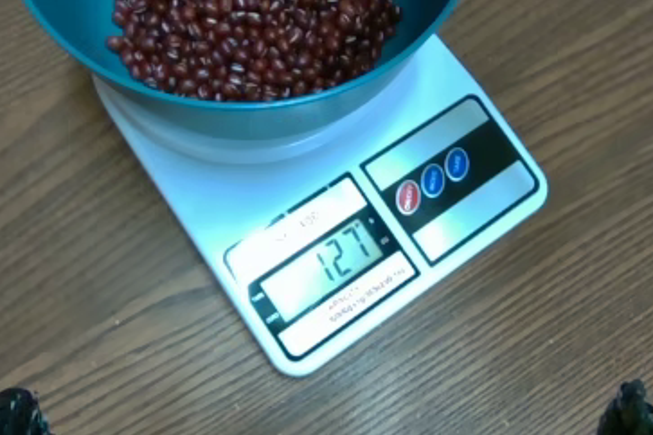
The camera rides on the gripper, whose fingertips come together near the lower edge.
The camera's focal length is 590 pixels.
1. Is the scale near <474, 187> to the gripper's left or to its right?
right
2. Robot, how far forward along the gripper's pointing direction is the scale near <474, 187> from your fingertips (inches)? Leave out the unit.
6.9
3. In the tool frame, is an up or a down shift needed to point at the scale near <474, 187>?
down
